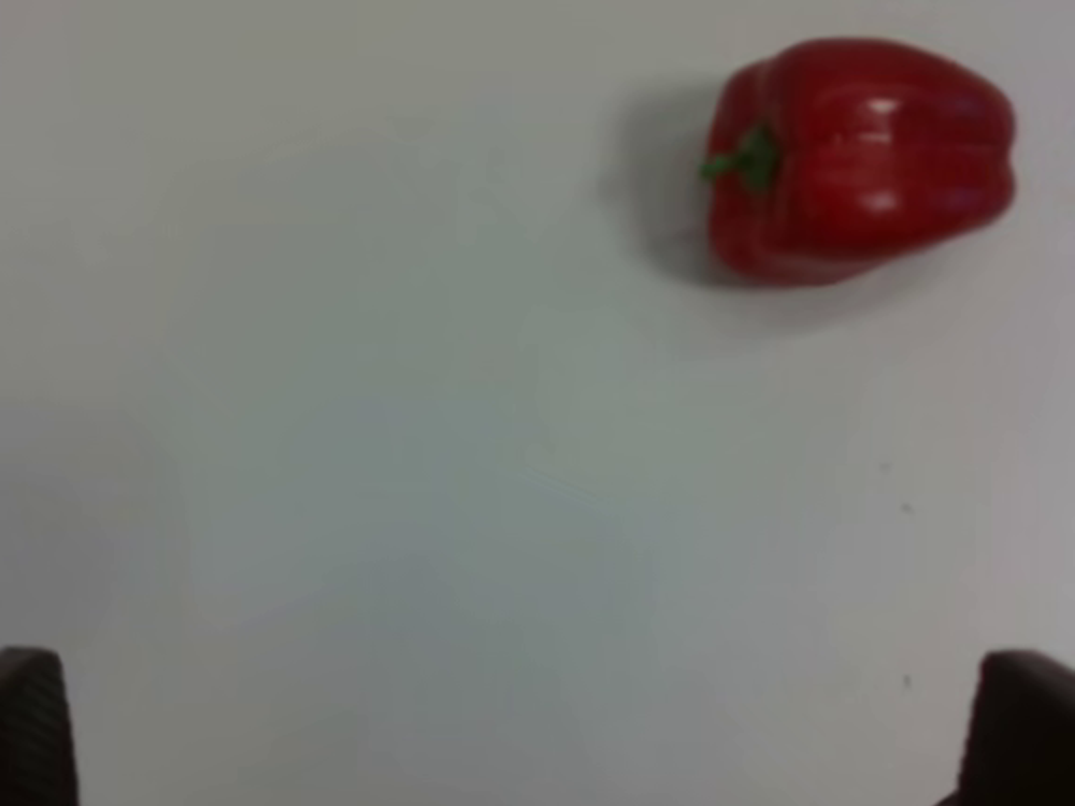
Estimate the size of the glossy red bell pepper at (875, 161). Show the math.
Actual span ~ 9.0 cm
Opposite edges: (707, 161), (1008, 161)
Span in pixels = 1008 - 707 = 301 px
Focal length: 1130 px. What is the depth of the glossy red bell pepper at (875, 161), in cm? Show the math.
Distance from the camera = focal length * actual span / span in pixels = 1130 * 9.0 / 301 = 33.8 cm
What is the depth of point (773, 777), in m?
0.356
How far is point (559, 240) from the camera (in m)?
0.363
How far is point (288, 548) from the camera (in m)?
0.358
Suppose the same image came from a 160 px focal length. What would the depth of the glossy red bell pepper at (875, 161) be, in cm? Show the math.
Distance from the camera = focal length * actual span / span in pixels = 160 * 9.0 / 301 = 4.8 cm
